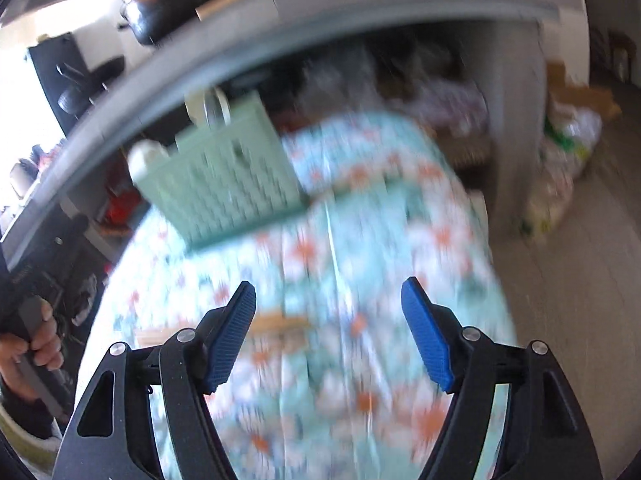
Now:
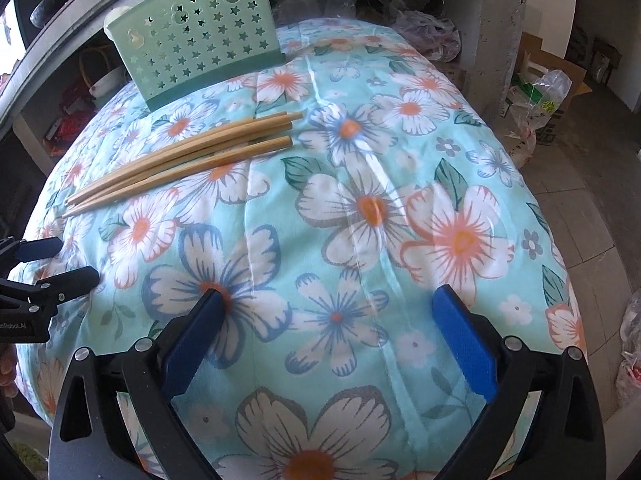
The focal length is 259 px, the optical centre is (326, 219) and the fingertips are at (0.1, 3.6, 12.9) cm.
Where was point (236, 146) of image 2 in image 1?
[270, 339]
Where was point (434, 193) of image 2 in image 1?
[418, 386]
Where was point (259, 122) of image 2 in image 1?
[286, 322]
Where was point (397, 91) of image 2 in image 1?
[409, 256]
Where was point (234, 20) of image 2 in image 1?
[249, 175]
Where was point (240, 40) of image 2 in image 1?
[260, 192]
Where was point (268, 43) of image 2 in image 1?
[287, 191]
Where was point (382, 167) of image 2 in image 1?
[381, 367]
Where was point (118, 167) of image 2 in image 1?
[175, 320]
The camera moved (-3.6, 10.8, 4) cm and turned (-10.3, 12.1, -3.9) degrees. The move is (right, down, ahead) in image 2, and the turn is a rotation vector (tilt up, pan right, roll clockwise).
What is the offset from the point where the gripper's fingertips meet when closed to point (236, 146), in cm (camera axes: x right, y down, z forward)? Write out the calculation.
Same point in image 1: (270, 339)
Lens distortion: too large to triangulate
Estimated depth ≈ 16.3 cm
Right of the camera ≈ -6.1 cm
Down from the camera ≈ -5.0 cm
Offset = (right, down, depth) - fingertips = (-6.1, -5.0, 16.3) - (0.1, 3.6, 12.9) = (-6.2, -8.6, 3.4) cm
Between the fingers? no
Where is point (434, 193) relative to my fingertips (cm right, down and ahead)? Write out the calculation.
Same point in image 1: (418, 386)
Lens distortion: too large to triangulate
Estimated depth ≈ 13.6 cm
Right of the camera ≈ 6.1 cm
Down from the camera ≈ -1.5 cm
Offset = (right, down, depth) - fingertips = (6.1, -1.5, 13.6) - (0.1, 3.6, 12.9) = (6.0, -5.1, 0.7) cm
Between the fingers? no
